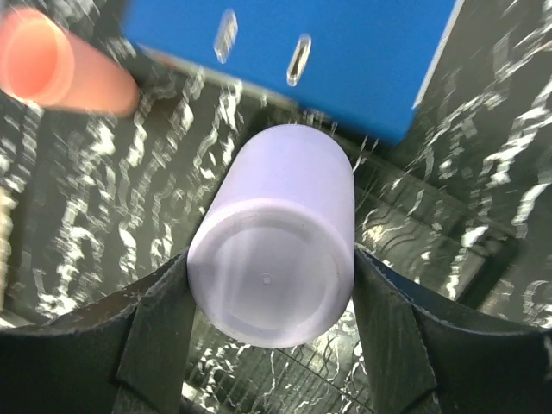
What's the 3D distance the spot at pixel (361, 385) to the spot at pixel (348, 144) (centimeters)? Leave out the unit. -> 29.5
What's the 3D distance the spot at pixel (220, 280) to the spot at pixel (350, 292) (centimeters)? Leave out the unit. -> 4.8
What's the 3D distance the spot at pixel (40, 224) to the spot at pixel (149, 277) (centimeters)? Leave out the unit. -> 51.3
